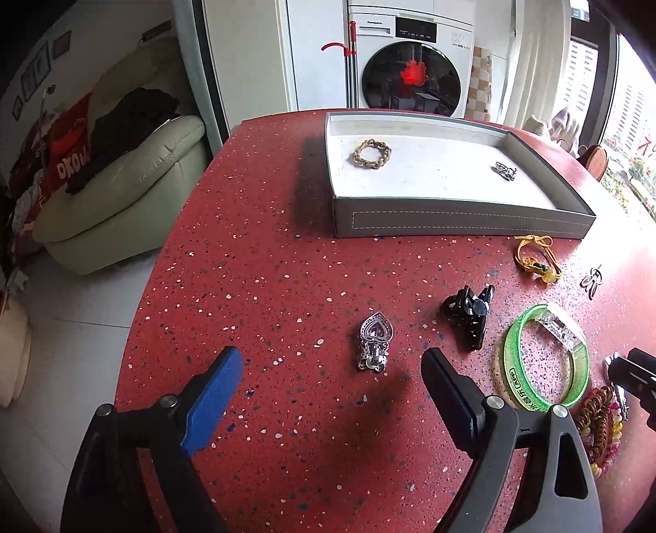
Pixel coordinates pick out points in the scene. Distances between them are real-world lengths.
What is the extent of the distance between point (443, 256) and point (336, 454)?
0.147m

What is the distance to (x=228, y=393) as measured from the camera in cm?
9.5

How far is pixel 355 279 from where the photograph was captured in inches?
6.47

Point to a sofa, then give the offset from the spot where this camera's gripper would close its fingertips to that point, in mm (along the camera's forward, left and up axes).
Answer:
(123, 184), offset (458, 696, 359)

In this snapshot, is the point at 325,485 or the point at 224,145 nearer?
the point at 325,485

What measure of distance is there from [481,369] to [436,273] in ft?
0.235

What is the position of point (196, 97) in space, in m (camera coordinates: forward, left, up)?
(0.698, 0.533, 0.727)

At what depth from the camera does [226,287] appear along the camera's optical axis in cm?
16.9

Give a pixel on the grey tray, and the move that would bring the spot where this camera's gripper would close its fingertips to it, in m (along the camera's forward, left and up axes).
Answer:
[463,223], offset (0.041, -0.101, 0.079)

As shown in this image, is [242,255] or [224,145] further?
[224,145]

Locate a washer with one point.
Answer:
(410, 61)

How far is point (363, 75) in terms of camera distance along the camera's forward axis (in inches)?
33.95

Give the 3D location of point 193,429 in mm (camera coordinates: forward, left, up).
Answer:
(61, 43, -47)

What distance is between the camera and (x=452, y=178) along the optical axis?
229 mm

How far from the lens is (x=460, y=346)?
5.16 inches

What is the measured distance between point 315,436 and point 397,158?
271 mm

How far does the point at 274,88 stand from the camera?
70.9cm

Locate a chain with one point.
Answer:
[371,152]

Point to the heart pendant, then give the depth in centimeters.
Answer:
(375, 340), 13.2 centimeters

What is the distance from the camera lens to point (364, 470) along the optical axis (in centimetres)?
9.7

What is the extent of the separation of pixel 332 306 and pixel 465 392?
9.5 cm

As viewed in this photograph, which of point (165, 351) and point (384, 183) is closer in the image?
point (165, 351)
